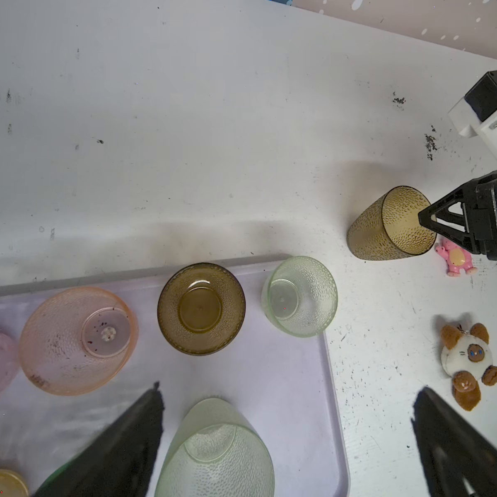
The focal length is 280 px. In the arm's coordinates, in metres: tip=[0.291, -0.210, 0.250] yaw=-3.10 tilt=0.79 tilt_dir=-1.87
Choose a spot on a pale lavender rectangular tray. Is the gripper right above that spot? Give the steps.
Pale lavender rectangular tray: pixel (268, 373)
Going straight down, the gripper lands at: (215, 349)
Error right in the picture ≈ 0.060 m
Error up in the picture ≈ -0.027 m
Picture right, in the arm's axes = (cos(yaw), sin(yaw)) = (cos(-3.10), sin(-3.10)) = (-0.999, -0.042)
Picture up, in the arm's axes = (-sin(yaw), cos(yaw)) = (0.042, -0.999)
Move = error right · picture right + error up · picture up = 0.060 · (-0.999, -0.042) + (-0.027) · (0.042, -0.999) = (-0.061, 0.024) m
Target = tip + move = (0.291, -0.210) + (-0.061, 0.024) = (0.230, -0.186) m
Length of the move = √((-0.061)² + 0.024²) = 0.066 m
Lined up (within 0.02 m)? 0.066 ≥ 0.02, so no
